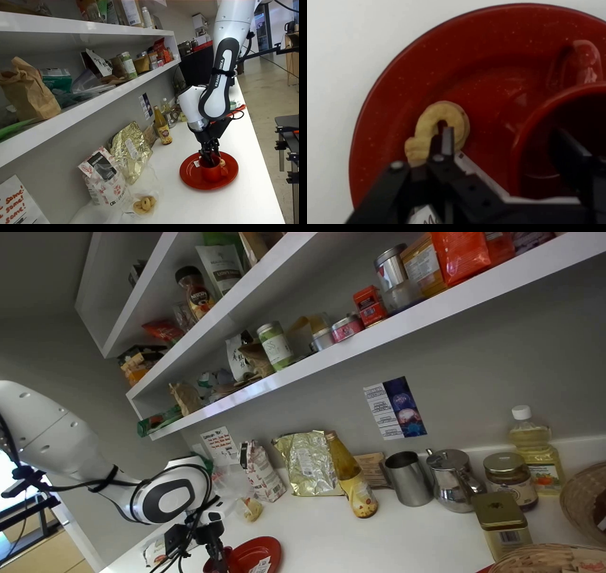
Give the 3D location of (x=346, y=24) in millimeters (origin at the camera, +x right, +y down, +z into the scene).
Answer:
(-84, -67, 197)

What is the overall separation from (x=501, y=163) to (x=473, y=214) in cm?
12.9

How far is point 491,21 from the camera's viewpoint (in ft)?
0.578

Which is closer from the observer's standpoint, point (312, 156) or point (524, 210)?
point (524, 210)

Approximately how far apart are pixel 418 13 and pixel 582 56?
0.391ft

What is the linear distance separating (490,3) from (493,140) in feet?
0.348

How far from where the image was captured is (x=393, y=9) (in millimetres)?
195

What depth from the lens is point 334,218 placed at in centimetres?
22.6

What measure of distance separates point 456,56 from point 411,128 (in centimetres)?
6.5

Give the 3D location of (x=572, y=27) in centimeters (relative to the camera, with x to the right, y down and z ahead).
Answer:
(7.6, -5.6, 17.0)

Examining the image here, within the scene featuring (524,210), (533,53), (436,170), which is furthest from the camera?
(533,53)

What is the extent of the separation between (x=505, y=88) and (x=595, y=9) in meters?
0.088

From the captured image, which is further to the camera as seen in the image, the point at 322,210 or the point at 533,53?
the point at 322,210

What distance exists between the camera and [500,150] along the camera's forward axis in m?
0.208

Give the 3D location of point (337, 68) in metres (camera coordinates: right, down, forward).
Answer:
(-0.095, -0.034, 0.203)

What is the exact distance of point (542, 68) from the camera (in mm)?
189

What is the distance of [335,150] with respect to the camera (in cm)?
21.5

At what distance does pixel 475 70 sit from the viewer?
7.64 inches

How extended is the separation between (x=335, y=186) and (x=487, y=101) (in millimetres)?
150

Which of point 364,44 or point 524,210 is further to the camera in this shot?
point 364,44

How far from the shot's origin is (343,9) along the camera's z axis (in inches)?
7.69

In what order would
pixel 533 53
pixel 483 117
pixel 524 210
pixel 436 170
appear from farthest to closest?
pixel 483 117
pixel 533 53
pixel 436 170
pixel 524 210

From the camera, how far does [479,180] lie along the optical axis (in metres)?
0.101
